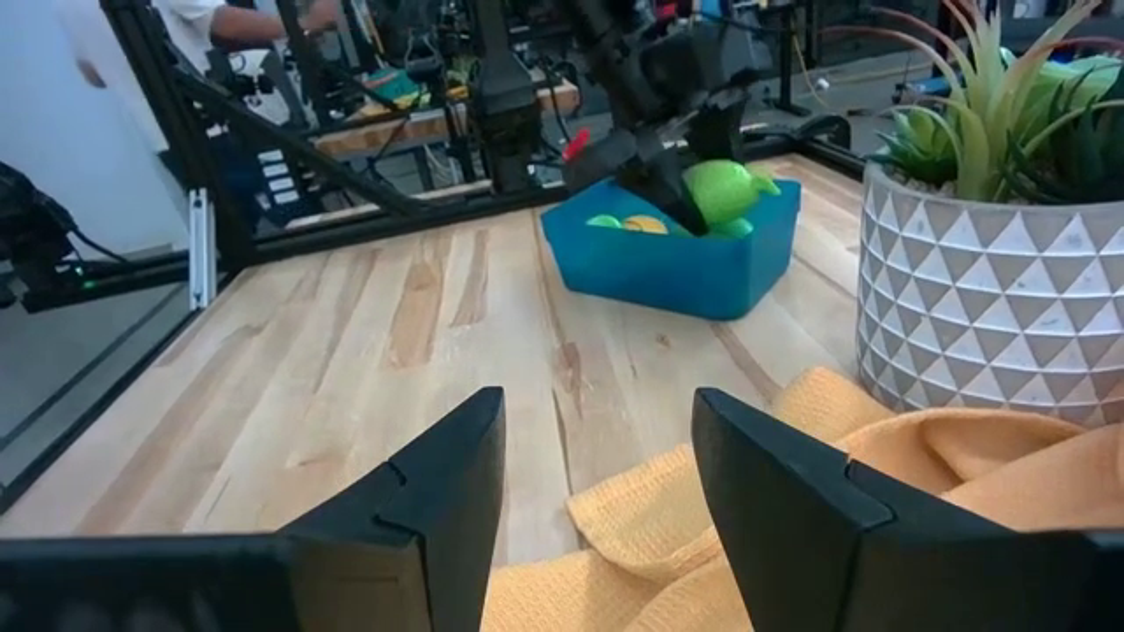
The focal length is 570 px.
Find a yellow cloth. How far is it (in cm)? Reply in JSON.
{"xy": [1028, 471], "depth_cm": 22.6}
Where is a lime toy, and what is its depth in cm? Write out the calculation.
Position in the image: (727, 186)
Opposite edges: (719, 161), (745, 212)
Size in the image = √((745 - 719)² + (212 - 161)²) = 57 px
Physical size ≈ 4.3 cm
Distance from the camera = focal length · physical size / size in the image = 570 · 4.3 / 57 = 43.0 cm
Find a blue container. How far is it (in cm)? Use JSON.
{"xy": [705, 278], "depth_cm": 40.2}
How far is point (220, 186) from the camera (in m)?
0.685
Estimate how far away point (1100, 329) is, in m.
0.222
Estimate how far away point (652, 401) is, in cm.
35.3
